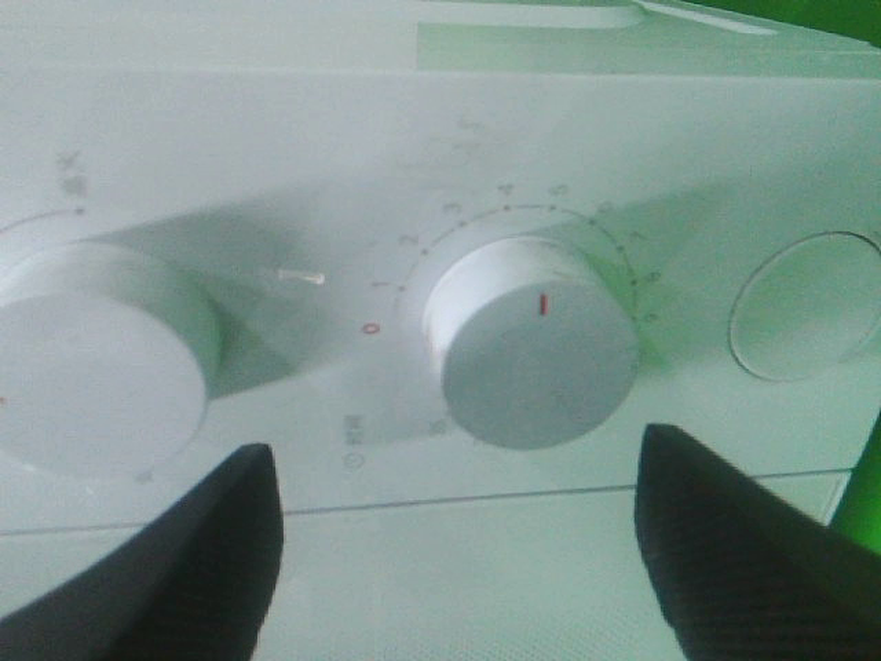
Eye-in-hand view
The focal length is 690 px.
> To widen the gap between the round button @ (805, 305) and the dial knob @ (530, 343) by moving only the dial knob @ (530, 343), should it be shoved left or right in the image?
left
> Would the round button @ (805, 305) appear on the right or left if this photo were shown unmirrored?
right
